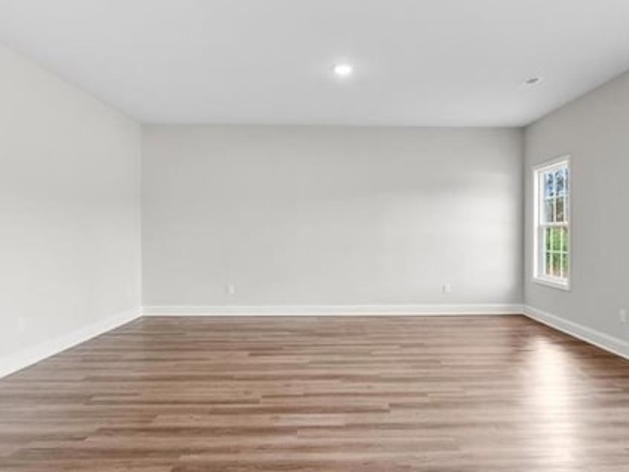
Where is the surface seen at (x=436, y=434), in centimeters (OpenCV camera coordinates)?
(71, 113, 240)

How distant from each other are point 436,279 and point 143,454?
4418 millimetres

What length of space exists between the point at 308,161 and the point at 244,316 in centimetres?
231

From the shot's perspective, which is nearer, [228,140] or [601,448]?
[601,448]

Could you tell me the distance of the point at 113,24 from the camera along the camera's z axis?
9.71ft

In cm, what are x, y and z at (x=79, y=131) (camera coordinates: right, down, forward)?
(-244, -111, 455)

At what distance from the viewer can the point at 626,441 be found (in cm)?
224

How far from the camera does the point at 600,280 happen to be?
159 inches

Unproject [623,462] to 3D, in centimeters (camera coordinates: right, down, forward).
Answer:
(157, 114, 205)

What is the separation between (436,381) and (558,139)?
3415 millimetres

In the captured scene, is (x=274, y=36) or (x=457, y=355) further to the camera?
(x=457, y=355)

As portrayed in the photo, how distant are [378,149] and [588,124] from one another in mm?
2575

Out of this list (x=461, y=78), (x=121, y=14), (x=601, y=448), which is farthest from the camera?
(x=461, y=78)

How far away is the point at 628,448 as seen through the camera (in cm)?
217

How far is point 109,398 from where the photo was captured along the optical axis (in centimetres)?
308

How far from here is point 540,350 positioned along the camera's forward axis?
394 cm

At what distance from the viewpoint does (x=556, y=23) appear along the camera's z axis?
8.89 ft

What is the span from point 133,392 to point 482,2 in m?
3.56

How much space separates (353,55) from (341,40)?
0.96 feet

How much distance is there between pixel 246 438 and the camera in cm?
243

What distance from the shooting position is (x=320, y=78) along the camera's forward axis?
3898 millimetres

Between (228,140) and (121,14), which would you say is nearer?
(121,14)

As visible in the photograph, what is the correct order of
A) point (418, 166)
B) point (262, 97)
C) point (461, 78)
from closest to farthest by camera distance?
point (461, 78), point (262, 97), point (418, 166)
